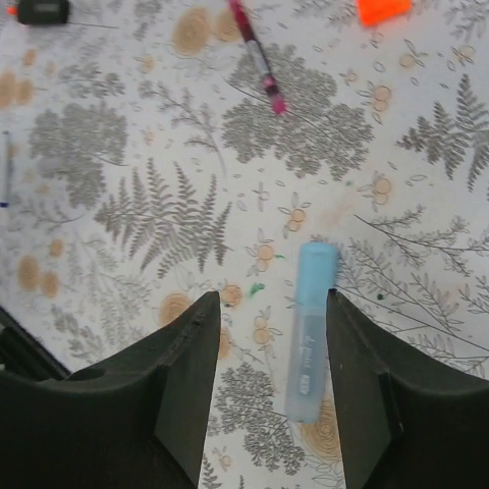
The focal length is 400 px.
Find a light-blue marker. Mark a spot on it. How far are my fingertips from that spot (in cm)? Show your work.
Where the fingertips would meet: pixel (273, 300), depth ≈ 14.9 cm
Light-blue marker: pixel (319, 257), depth ≈ 25.9 cm
Forward = object depth − fingertip depth = 25.9 − 14.9 = 11.0 cm
Right of the fingertips ≈ 2.8 cm
Down from the fingertips ≈ -1.4 cm
Distance = √(forward² + right² + down²) = √(11.0² + 2.8² + (-1.4)²) = 11.4 cm
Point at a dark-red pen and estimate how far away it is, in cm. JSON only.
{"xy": [253, 46], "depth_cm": 29.2}
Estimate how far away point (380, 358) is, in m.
0.085
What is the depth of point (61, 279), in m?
0.401
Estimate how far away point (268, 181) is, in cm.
29.2
